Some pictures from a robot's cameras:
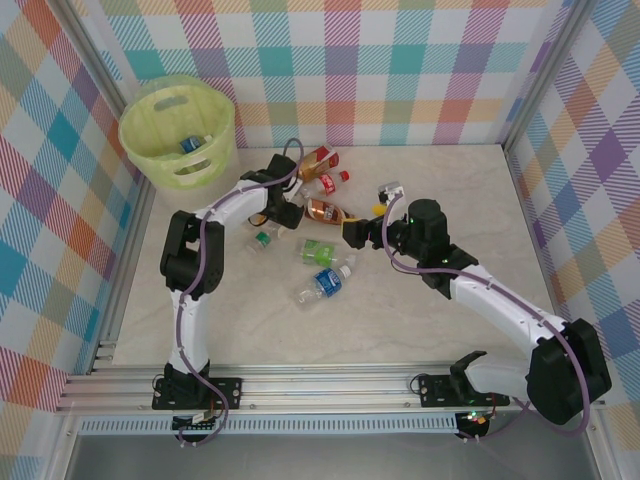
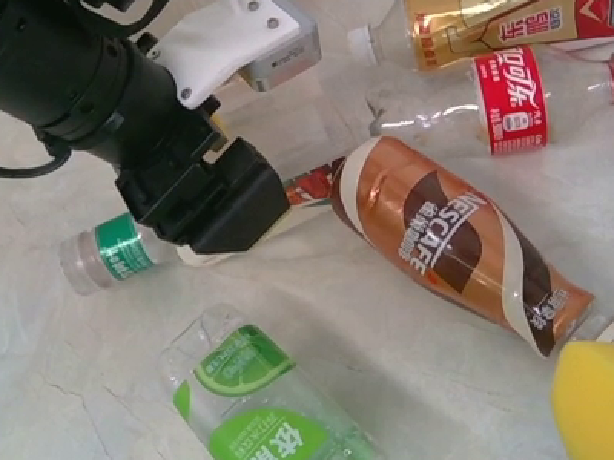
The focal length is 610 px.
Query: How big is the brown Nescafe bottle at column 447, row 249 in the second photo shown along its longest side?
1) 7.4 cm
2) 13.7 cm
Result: 2
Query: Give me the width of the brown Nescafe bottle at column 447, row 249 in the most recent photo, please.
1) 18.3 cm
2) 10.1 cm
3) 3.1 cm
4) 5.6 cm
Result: 4
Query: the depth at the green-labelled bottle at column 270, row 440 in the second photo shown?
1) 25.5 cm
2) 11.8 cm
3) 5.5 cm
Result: 1
